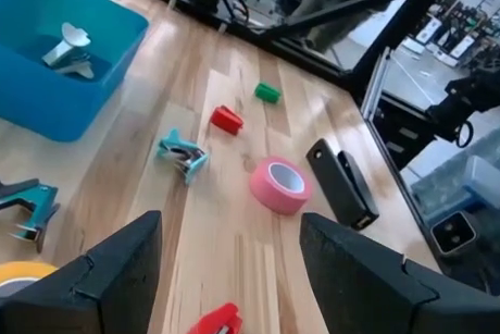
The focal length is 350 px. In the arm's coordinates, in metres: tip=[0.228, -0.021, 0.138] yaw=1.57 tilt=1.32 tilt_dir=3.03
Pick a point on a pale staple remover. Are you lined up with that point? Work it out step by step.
Pale staple remover: pixel (70, 46)
Going straight down, the gripper lands: below the image
Gap right in the image ≈ -0.123 m
Gap up in the image ≈ 0.289 m
Image right, in the arm's axes = (cos(yaw), sin(yaw)) = (cos(1.57), sin(1.57)) = (0.001, 1.000)
Image up, in the arm's axes = (-sin(yaw), cos(yaw)) = (-1.000, 0.001)
Move = gap right * image right + gap up * image up = -0.123 * (0.001, 1.000) + 0.289 * (-1.000, 0.001) = (-0.289, -0.123) m
New position = tip + move = (0.228, -0.021) + (-0.289, -0.123) = (-0.061, -0.144) m
Length of the move = sqrt((-0.289)^2 + (-0.123)^2) = 0.314 m
Lined up (within 0.02 m)? 0.314 >= 0.02, so no
